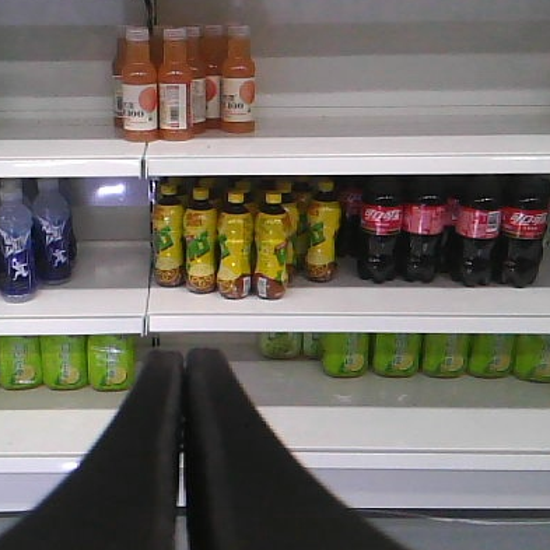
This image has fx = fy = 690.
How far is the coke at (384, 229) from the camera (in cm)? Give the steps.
Actual size ≈ 7.1 cm
Edge pixels: (362, 228), (400, 231)
Size in pixels = √((400 − 362)² + (231 − 228)²) = 38 px
Depth = focal length × actual size ÷ size in pixels = 690 × 7.1 ÷ 38 = 128.9 cm
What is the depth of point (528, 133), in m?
1.29
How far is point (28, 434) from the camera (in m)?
1.35
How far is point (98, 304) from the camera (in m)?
1.31
